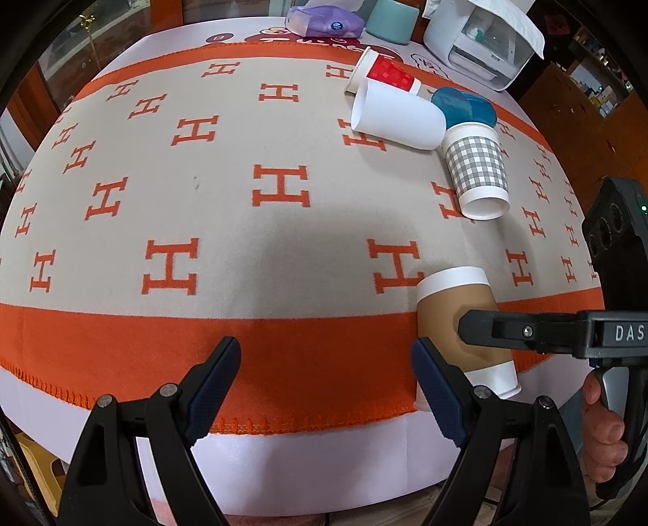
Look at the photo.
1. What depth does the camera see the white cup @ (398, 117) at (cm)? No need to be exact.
About 20 cm.
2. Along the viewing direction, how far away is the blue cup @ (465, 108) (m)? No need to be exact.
About 0.23 m.
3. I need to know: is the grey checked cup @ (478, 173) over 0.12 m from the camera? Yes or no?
Yes.
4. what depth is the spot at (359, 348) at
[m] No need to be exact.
About 0.17 m.
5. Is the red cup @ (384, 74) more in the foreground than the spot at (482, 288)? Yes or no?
No.
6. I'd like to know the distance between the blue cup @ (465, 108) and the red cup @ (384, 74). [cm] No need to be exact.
About 11 cm.
